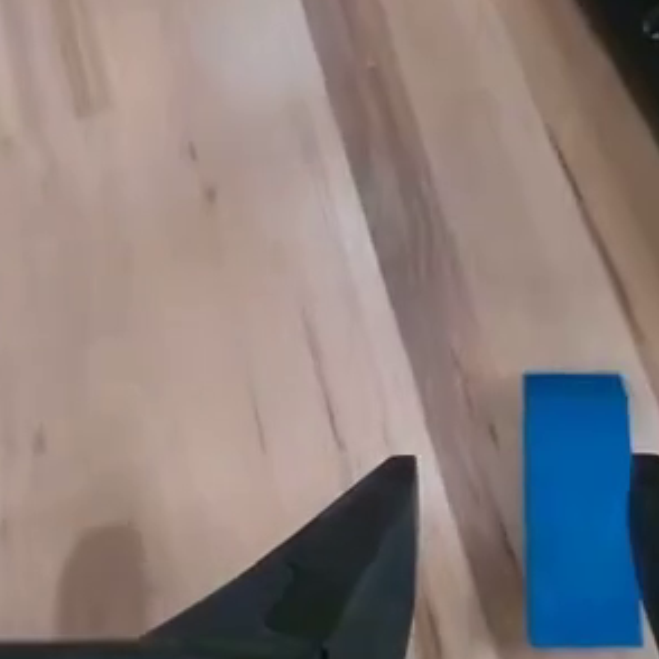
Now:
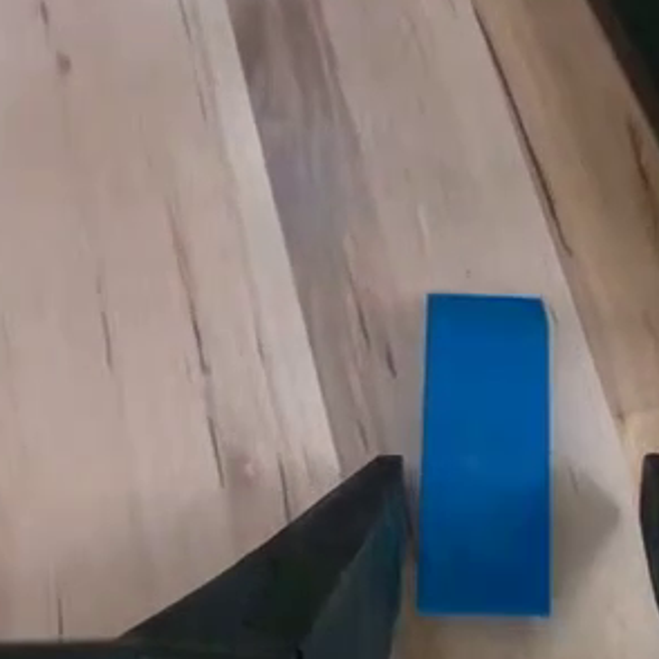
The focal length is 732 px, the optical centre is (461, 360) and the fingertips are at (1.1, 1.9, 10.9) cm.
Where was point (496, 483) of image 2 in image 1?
[587, 533]
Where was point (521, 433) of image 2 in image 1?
[606, 489]
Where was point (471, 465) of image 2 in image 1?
[566, 518]
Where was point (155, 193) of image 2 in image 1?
[291, 302]
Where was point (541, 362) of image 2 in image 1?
[622, 427]
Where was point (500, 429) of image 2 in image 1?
[596, 489]
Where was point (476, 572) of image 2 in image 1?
[581, 609]
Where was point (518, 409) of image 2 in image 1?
[610, 472]
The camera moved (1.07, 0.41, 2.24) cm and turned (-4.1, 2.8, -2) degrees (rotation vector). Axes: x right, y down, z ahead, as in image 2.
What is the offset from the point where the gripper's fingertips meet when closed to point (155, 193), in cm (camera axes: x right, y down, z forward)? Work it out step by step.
In image 1: (291, 302)
Lens distortion: small
With the camera's turn undone = (291, 302) rotated by (4.1, -2.8, 2) degrees = (254, 241)
Disparity in x = 254 − 155 = 99 px
Pixels from centre = 254 − 461 = -207 px
Depth = (focal length × move right − pixels from centre × move ahead) ÷ disparity = (732 × 1.07 − (-207) × 2.24) ÷ 99 = (783.24 − (-463.68)) ÷ 99 = 1246.92 ÷ 99 = 12.6 cm
Right of the camera = (x − centre x) × depth ÷ focal length = (155 − 461) × 12.6 ÷ 732 = -5.3 cm
Down from the camera = (y − centre y) × depth ÷ focal length = (193 − 360) × 12.6 ÷ 732 = -2.9 cm
Offset = (right, down, depth) − fingertips = (-5.3, -2.9, 12.6) − (1.1, 1.9, 10.9) = (-6.4, -4.8, 1.7) cm
Is that point where the fingertips would close? no
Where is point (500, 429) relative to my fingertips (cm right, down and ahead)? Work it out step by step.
In image 1: (596, 489)
Lens distortion: small
With the camera's turn undone = (596, 489) rotated by (4.1, -2.8, 2) degrees = (555, 439)
Disparity in x = 555 − 500 = 55 px
Pixels from centre = 555 − 461 = 94 px
Depth = (focal length × move right − pixels from centre × move ahead) ÷ disparity = (732 × 1.07 − 94 × 2.24) ÷ 55 = (783.24 − 210.56) ÷ 55 = 572.68 ÷ 55 = 10.4 cm
Right of the camera = (x − centre x) × depth ÷ focal length = (500 − 461) × 10.4 ÷ 732 = 0.6 cm
Down from the camera = (y − centre y) × depth ÷ focal length = (429 − 360) × 10.4 ÷ 732 = 1.0 cm
Offset = (right, down, depth) − fingertips = (0.6, 1.0, 10.4) − (1.1, 1.9, 10.9) = (-0.5, -0.9, -0.5) cm
Is that point where the fingertips would close? yes
